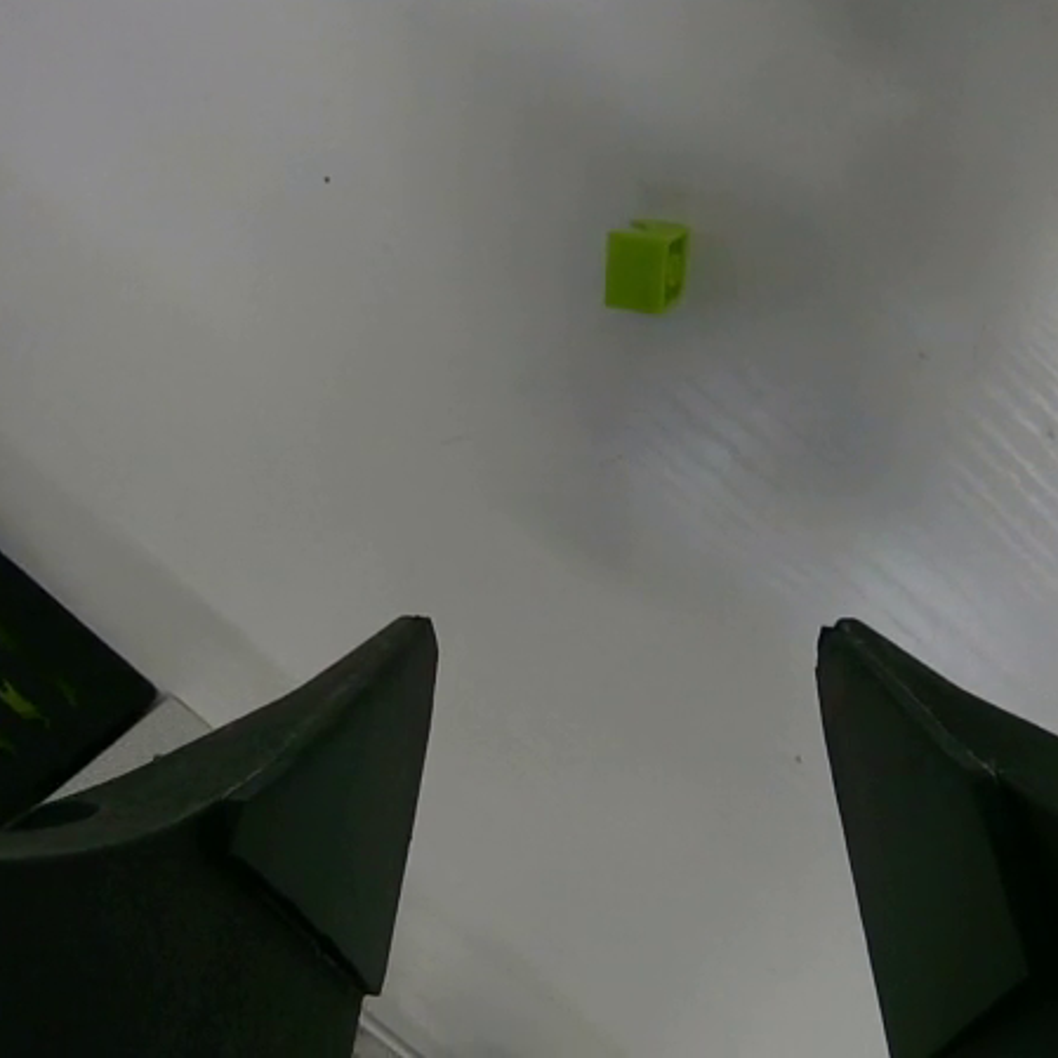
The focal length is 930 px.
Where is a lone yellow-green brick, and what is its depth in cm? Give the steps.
Pixel: (646, 265)
Edge pixels: (606, 267), (686, 267)
Size in the image = 686 - 606 = 80 px
Actual size: about 1.7 cm
Depth = focal length * actual size / size in the image = 930 * 1.7 / 80 = 19.8 cm
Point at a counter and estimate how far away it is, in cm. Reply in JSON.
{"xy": [1052, 210], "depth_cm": 17.3}
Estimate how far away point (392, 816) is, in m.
0.123
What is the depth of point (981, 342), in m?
0.187
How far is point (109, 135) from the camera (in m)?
0.230
